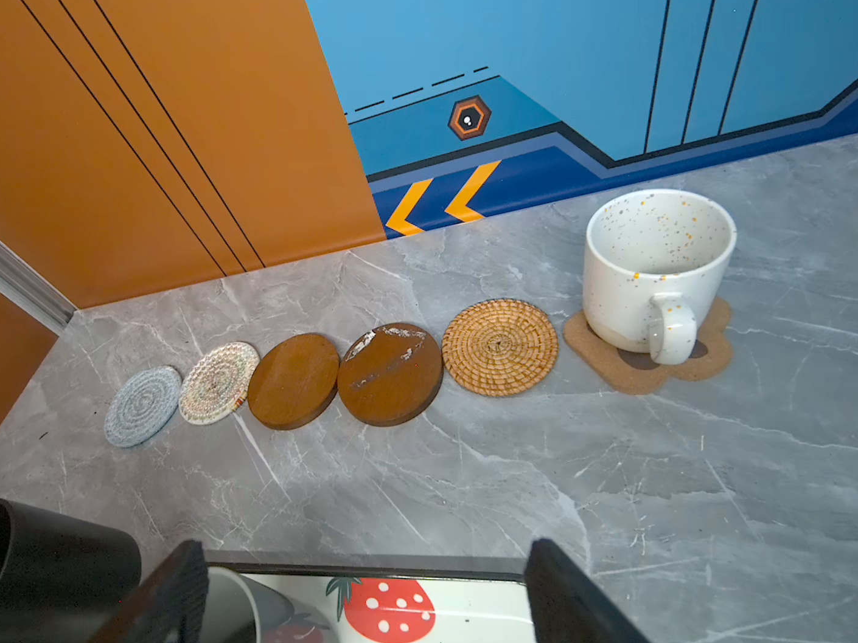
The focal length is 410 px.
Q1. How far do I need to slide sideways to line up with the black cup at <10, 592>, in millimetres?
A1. left 200

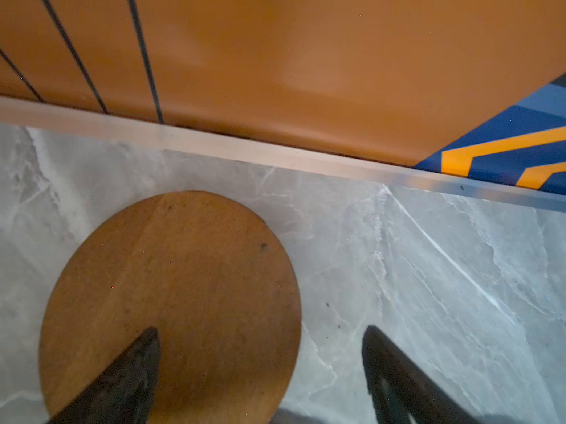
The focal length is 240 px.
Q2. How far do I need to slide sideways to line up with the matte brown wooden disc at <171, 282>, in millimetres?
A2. left 40

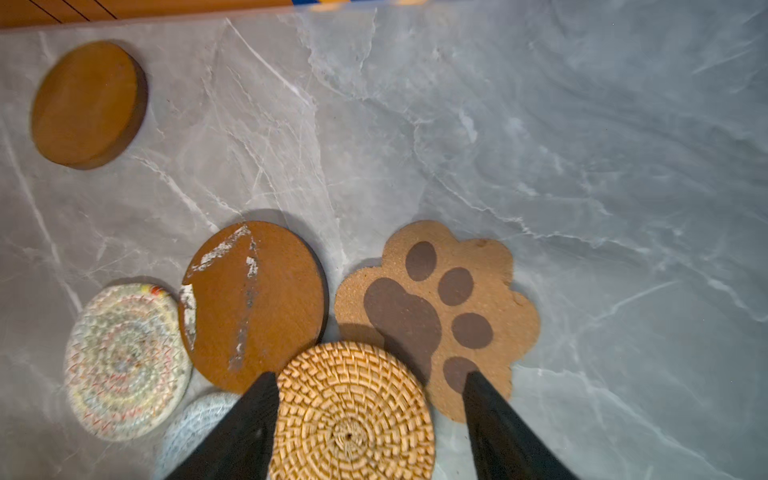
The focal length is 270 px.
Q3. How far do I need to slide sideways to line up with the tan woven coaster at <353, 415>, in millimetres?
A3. left 12

